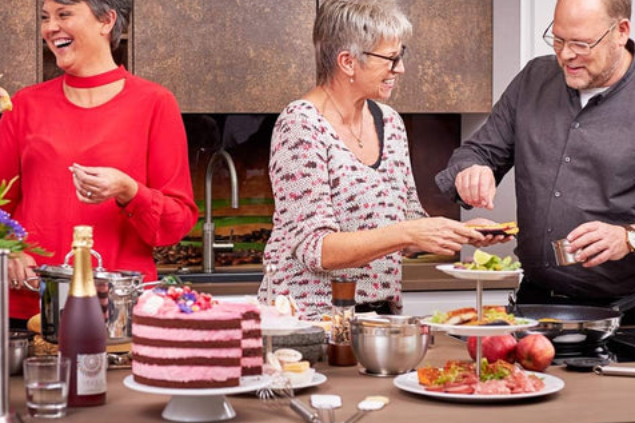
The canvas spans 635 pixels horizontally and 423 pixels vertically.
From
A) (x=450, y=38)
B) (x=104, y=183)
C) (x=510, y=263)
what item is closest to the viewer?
(x=510, y=263)

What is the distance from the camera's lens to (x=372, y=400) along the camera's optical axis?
1.99 metres

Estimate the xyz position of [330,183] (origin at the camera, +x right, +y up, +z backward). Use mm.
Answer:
(29, 66, -2726)

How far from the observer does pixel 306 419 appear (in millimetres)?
1898

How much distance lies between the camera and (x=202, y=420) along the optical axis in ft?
6.15

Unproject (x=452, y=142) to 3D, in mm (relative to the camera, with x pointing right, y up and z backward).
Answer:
(566, 291, -4897)

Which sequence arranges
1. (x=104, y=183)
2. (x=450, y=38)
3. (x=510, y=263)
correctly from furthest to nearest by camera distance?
1. (x=450, y=38)
2. (x=104, y=183)
3. (x=510, y=263)

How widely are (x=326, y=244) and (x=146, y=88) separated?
0.71m

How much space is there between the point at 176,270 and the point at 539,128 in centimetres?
160

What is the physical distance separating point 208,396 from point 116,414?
16 cm

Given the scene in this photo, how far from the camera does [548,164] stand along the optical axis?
3.11m

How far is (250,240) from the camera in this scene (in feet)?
15.1

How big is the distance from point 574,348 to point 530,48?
1.99 meters

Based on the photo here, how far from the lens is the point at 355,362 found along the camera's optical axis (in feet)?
7.95

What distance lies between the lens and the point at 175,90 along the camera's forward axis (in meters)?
4.19

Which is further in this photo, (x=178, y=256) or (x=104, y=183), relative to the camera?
(x=178, y=256)

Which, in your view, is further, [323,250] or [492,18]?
[492,18]

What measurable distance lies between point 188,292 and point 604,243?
1178 mm

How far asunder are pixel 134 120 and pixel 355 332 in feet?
3.17

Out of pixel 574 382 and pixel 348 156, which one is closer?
pixel 574 382

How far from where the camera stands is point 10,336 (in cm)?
226

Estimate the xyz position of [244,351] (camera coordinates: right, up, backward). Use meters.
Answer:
(-0.12, -0.23, -1.93)

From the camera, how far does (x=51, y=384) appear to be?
1873 mm
